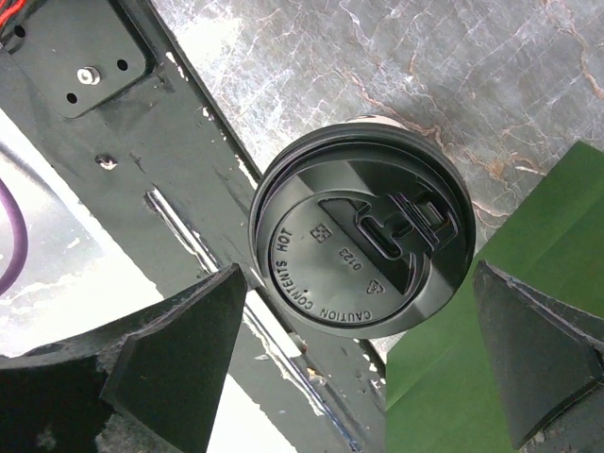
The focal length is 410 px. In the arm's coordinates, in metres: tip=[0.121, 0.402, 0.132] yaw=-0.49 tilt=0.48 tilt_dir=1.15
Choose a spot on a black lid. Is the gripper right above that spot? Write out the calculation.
Black lid: pixel (362, 222)
Going straight down, the gripper lands at: (358, 267)
Gap right in the image: about 0.001 m
Gap up in the image: about 0.019 m
Image right, in the arm's axes = (cos(yaw), sin(yaw)) = (cos(-0.49), sin(-0.49)) = (0.882, -0.471)
Image up, in the arm's axes = (-sin(yaw), cos(yaw)) = (0.471, 0.882)
Move = gap right * image right + gap up * image up = 0.001 * (0.882, -0.471) + 0.019 * (0.471, 0.882) = (0.010, 0.016) m
Goal = tip + move = (0.121, 0.402) + (0.010, 0.016) = (0.131, 0.418) m
Distance to move = sqrt(0.010^2 + 0.016^2) = 0.019 m
Lined up (within 0.02 m)? 0.019 < 0.02, so yes
